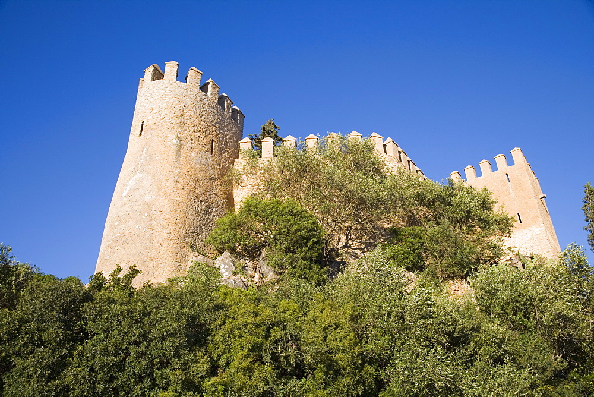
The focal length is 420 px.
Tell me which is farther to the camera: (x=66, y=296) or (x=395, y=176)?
(x=395, y=176)

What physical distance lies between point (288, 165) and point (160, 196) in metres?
7.26

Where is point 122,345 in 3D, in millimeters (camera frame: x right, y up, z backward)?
(-5003, -4219, -12156)

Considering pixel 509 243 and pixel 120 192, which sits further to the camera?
pixel 509 243

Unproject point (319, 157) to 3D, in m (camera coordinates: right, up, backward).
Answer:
(1.39, 2.51, -25.77)

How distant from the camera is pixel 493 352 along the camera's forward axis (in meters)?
15.5

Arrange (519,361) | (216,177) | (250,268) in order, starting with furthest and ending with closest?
(216,177) → (250,268) → (519,361)

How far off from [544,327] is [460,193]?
41.1 feet

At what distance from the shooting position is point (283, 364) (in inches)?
543

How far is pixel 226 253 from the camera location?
68.3 ft

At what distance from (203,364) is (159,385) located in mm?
1331

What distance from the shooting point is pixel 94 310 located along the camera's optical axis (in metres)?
12.8

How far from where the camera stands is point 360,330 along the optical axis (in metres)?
15.3

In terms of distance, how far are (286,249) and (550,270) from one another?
1256 cm

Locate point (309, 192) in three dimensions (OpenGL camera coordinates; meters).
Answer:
(0.69, 0.35, -24.03)

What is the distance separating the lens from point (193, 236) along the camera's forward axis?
71.7ft

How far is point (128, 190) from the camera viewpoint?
22.3 meters

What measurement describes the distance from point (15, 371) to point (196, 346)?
15.7 feet

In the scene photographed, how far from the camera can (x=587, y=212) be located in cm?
2305

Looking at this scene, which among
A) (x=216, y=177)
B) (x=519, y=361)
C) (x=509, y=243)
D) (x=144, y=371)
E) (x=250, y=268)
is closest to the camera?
(x=144, y=371)

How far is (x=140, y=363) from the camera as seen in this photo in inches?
474

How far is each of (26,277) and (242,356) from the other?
30.8 feet
